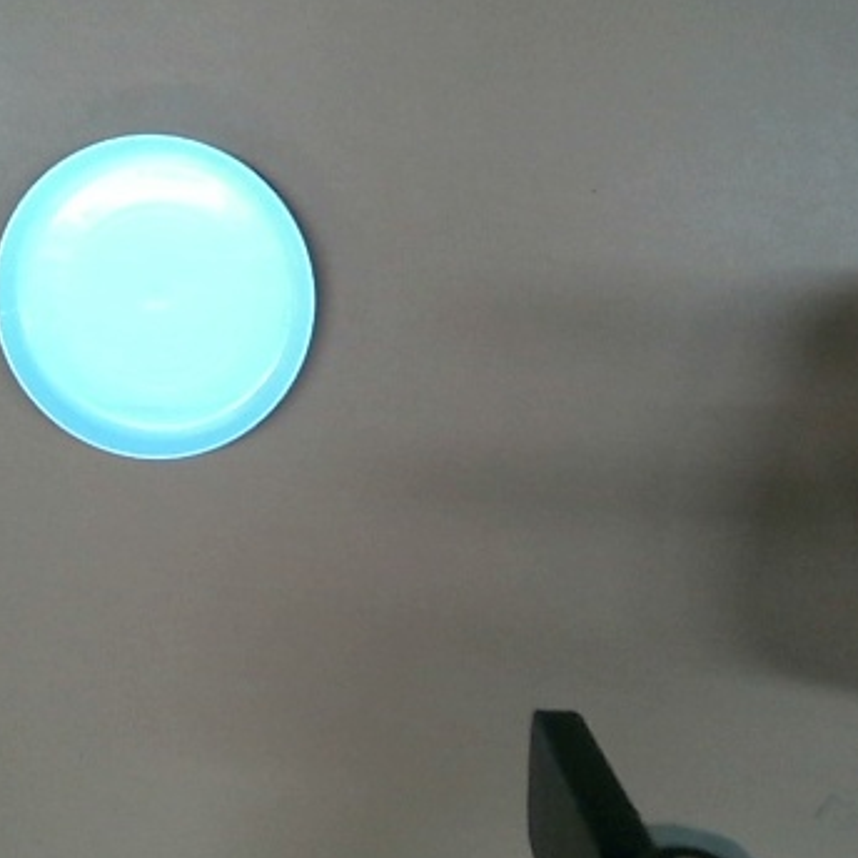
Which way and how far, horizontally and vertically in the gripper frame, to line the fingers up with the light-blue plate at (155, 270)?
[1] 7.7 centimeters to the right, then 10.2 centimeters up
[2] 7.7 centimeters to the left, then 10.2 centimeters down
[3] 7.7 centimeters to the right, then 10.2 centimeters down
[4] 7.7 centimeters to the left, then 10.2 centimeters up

[4] 7.7 centimeters to the left, then 10.2 centimeters up

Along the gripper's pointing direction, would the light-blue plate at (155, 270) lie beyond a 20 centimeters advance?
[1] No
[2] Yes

[2] Yes

